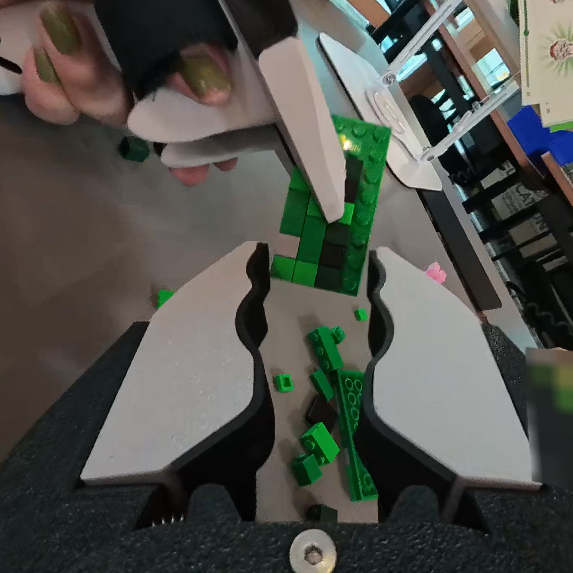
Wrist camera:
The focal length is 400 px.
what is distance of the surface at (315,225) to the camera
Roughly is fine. Maybe 0.14 m.
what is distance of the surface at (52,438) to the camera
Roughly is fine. Maybe 0.07 m.
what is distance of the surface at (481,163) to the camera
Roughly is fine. Maybe 1.85 m.
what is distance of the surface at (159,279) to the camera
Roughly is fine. Maybe 0.18 m.
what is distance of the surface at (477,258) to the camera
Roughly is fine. Maybe 0.53 m.
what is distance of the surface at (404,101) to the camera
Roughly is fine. Maybe 0.65 m.
